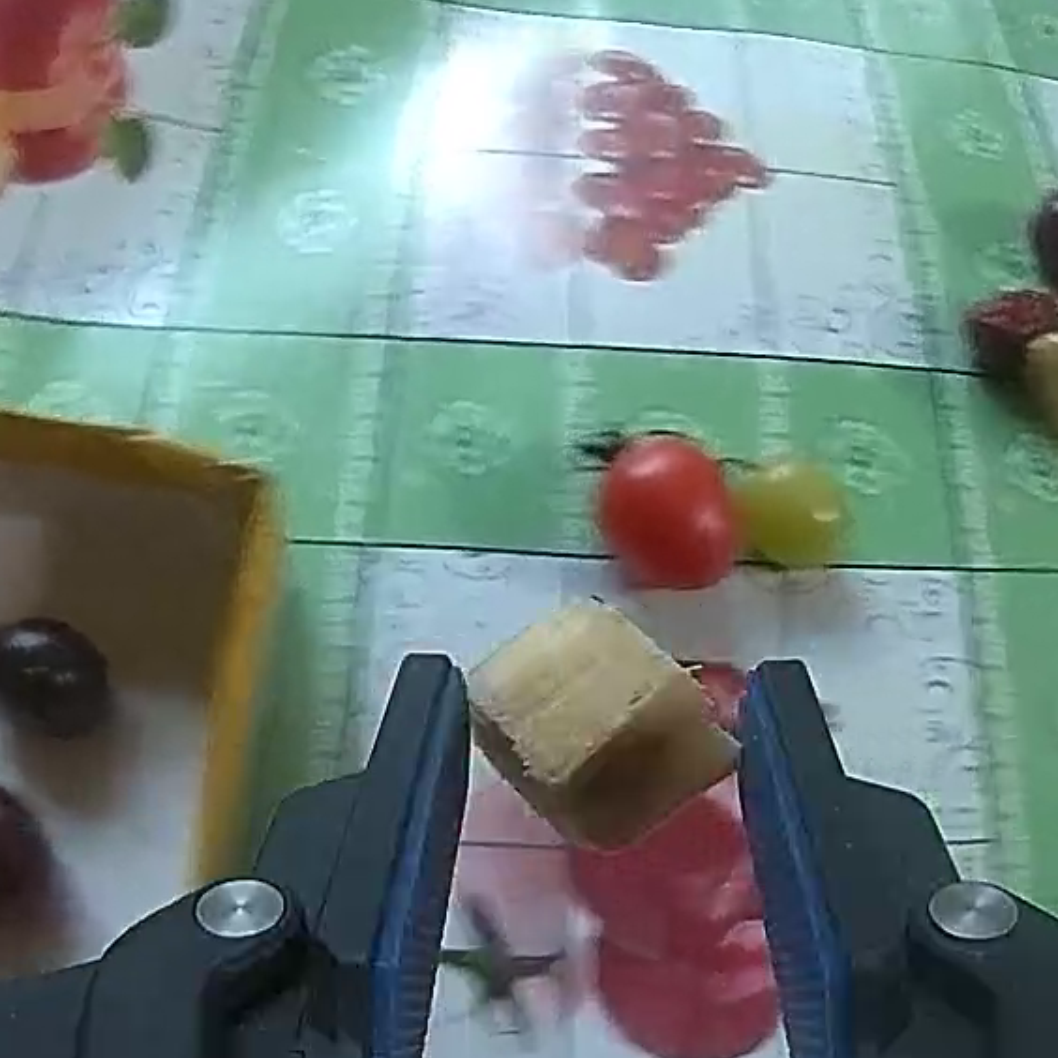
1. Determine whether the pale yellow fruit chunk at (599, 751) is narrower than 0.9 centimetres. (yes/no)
No
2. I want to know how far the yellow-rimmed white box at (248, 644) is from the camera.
0.20 metres
